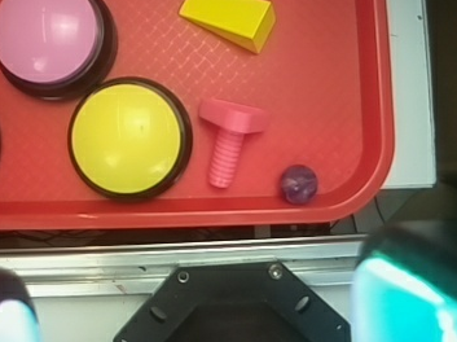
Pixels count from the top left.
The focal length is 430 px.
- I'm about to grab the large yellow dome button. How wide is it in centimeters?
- 8.1 centimeters
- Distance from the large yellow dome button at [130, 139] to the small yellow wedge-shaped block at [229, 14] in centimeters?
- 10.9 centimeters
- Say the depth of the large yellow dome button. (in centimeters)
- 27.6 centimeters
